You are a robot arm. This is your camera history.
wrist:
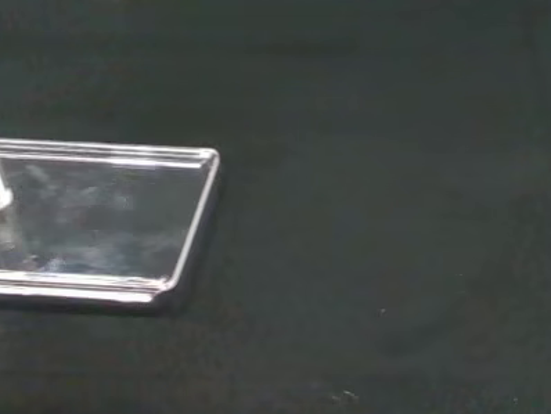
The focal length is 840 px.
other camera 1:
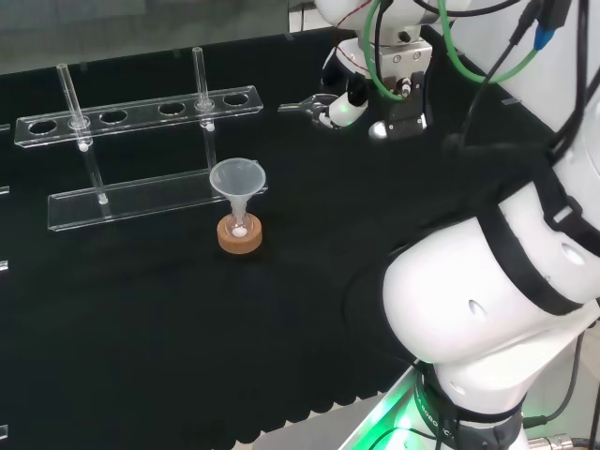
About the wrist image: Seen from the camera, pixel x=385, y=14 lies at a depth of 55.2 cm.
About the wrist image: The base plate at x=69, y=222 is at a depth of 42.4 cm.
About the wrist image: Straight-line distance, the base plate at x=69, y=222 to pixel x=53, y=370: 8.7 cm.
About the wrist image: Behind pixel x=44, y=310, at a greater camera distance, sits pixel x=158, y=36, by 16.5 cm.
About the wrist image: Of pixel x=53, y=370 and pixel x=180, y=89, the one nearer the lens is pixel x=53, y=370.
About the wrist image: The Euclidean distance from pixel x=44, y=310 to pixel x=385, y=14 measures 29.6 cm.
